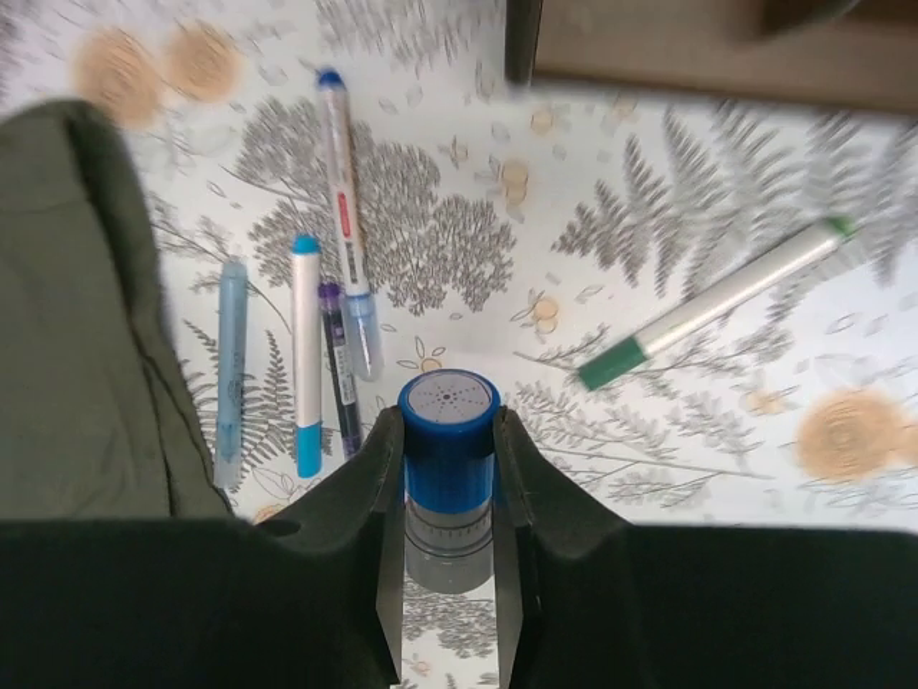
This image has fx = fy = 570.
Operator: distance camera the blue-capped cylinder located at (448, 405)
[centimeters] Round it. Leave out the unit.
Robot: 14
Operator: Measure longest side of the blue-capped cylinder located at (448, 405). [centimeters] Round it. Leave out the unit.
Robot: 7
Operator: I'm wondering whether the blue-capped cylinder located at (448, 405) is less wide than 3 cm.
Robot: Yep
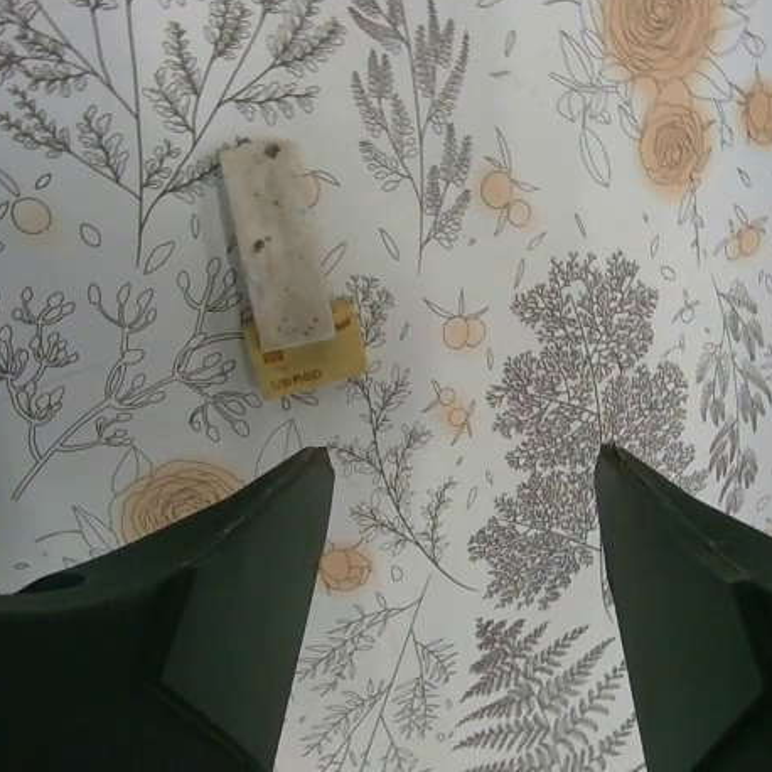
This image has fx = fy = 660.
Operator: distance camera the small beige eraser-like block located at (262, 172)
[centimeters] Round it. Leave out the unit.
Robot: 17
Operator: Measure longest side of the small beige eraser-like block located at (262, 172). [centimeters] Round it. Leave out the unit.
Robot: 5
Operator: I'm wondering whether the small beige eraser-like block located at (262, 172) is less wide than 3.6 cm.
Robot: Yep
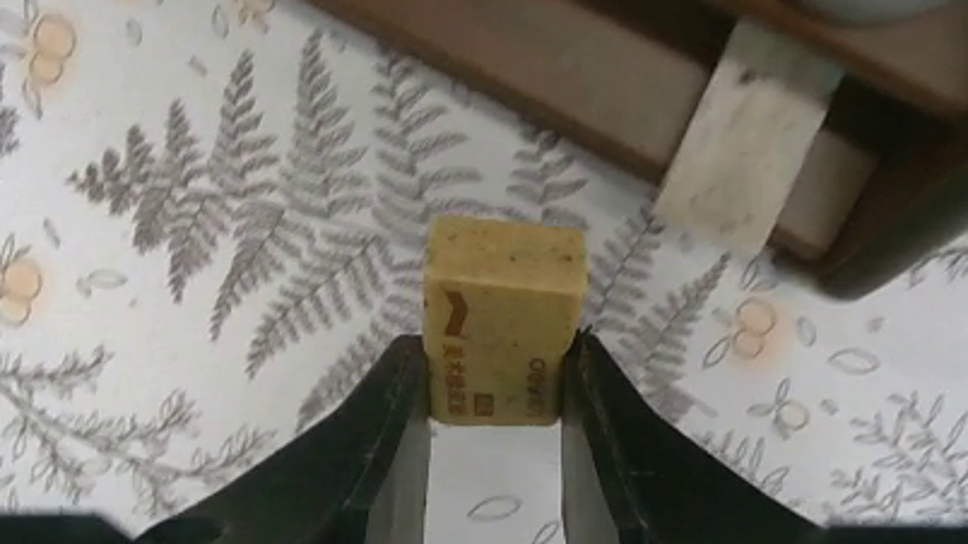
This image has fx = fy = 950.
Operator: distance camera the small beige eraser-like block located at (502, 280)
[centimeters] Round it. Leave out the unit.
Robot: 13
